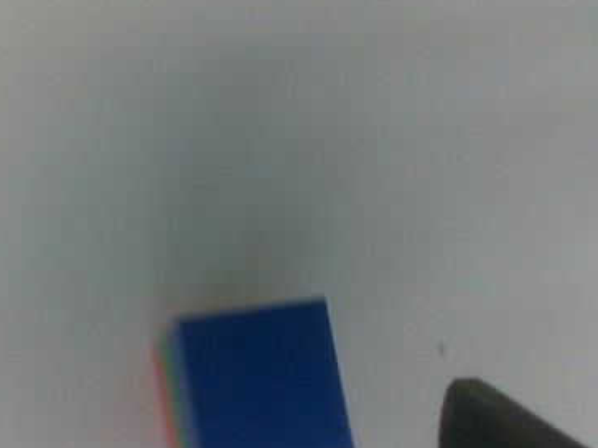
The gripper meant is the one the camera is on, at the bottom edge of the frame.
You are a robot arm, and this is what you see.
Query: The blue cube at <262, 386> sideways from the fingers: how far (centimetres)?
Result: I need to move sideways to line up with the blue cube at <262, 386>, and the move is 1.9 centimetres right.
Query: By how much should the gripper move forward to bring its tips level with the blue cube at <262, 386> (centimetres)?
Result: The fingertips would draw level with the blue cube at <262, 386> after a forward move of 11.4 centimetres.
